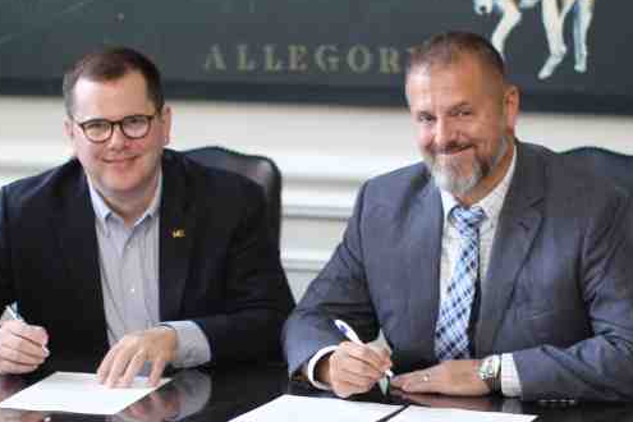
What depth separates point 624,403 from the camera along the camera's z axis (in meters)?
2.79

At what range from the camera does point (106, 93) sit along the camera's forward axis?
10.7 ft

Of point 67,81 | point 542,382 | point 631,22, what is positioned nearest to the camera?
point 542,382

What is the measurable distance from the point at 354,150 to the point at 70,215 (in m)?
1.17

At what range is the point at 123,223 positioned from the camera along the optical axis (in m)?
3.43

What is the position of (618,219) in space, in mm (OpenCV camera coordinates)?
(566, 16, 3001)

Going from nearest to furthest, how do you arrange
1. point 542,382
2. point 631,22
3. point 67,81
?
point 542,382, point 67,81, point 631,22

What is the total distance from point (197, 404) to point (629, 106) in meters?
1.69

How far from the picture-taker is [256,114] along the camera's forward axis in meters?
4.48

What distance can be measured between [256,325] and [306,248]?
1204 millimetres

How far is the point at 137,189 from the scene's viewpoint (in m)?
3.38

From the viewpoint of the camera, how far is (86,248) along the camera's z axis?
11.2 feet

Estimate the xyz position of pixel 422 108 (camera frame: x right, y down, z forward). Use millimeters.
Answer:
(201, -195, 3037)

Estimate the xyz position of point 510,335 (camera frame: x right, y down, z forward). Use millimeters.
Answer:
(368, 236, 3021)

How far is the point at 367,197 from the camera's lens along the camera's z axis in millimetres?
3292

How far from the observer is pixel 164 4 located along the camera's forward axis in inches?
177

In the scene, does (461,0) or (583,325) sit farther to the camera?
(461,0)

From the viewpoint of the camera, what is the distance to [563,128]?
164 inches

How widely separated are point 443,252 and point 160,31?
1637 millimetres

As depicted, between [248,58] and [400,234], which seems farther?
[248,58]

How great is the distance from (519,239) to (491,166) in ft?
0.50

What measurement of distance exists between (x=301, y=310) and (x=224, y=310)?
26 cm
